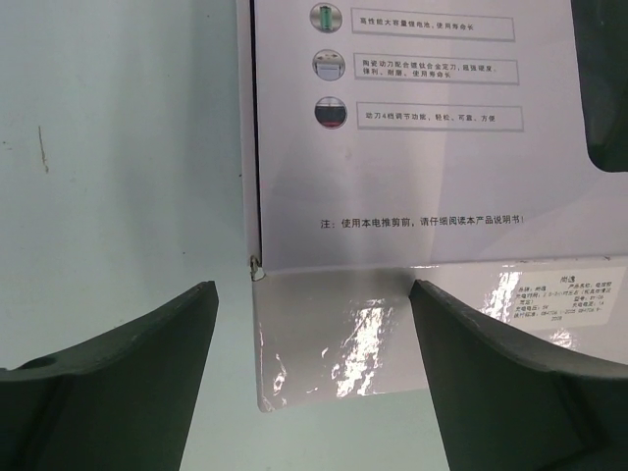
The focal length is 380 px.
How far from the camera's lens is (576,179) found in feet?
0.492

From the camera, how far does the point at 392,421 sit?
280 millimetres

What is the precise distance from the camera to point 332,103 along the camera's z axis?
133mm

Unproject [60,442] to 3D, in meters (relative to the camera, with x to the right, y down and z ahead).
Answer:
(-0.042, 0.033, 0.062)

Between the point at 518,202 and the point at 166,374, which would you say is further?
the point at 518,202

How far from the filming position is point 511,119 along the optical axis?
5.74 inches

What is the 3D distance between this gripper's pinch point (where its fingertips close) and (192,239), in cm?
11.6

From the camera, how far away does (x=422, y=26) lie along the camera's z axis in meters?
0.142

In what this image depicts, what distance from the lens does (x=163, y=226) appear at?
0.231m

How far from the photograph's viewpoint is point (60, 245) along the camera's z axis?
0.732ft

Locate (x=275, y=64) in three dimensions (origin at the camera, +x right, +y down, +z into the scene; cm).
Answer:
(-1.4, -5.9, 12.9)

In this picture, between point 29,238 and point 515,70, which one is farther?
point 29,238

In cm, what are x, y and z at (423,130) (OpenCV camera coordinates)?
(3.8, -3.9, 13.9)

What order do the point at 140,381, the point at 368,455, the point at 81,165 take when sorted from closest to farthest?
the point at 140,381 < the point at 81,165 < the point at 368,455

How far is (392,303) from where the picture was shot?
0.466 feet

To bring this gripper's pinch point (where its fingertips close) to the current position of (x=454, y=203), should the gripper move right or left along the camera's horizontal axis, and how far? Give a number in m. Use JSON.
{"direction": "right", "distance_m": 0.052}

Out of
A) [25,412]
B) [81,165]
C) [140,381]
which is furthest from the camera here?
[81,165]

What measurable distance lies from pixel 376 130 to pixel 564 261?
90mm

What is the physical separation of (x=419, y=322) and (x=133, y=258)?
176mm

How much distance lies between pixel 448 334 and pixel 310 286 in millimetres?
48

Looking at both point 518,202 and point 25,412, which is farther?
point 518,202

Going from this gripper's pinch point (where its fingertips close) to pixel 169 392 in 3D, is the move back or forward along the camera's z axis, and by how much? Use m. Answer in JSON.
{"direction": "back", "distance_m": 0.048}

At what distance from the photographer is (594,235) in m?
0.151

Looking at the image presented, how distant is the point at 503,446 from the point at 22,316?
26.5 cm

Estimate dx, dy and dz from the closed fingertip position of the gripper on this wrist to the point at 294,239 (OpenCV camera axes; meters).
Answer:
(-0.006, -0.017, -0.020)

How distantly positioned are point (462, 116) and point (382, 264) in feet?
0.207

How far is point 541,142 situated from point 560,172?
0.014 m
